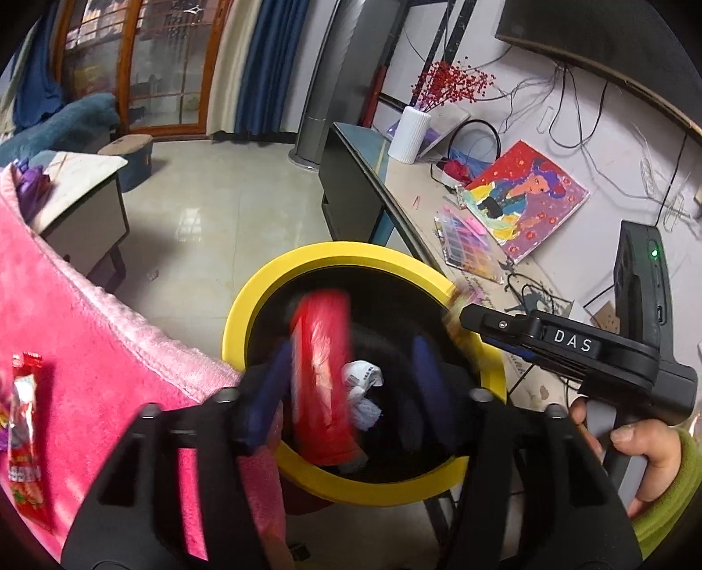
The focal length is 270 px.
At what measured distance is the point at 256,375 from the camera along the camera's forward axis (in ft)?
0.304

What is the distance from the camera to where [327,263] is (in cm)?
30.0

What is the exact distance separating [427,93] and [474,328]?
3.001ft

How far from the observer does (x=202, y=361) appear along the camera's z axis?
0.131 meters

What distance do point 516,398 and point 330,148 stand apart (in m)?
1.108

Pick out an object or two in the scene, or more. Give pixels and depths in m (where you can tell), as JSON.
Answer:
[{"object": "yellow-rimmed bin", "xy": [246, 316], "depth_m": 0.215}, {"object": "red wrapper", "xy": [323, 386]}, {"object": "pink blanket", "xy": [88, 329]}]

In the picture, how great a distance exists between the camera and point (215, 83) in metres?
1.265

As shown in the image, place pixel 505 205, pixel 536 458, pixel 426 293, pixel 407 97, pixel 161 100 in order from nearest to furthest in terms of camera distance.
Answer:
pixel 536 458 → pixel 426 293 → pixel 505 205 → pixel 407 97 → pixel 161 100

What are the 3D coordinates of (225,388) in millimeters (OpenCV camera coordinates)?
(-44, 38, 81)

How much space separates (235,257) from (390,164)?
64.5cm

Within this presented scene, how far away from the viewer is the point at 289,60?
132.0cm

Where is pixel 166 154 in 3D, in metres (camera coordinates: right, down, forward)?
(-1.256, -0.848, 1.376)

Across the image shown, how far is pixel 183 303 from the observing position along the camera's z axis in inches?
29.35

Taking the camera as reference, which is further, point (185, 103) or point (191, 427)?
point (185, 103)

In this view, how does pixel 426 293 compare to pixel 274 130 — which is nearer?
pixel 426 293

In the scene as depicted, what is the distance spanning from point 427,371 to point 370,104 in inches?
72.41

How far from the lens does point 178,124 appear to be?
5.203ft

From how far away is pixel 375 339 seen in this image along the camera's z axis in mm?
389
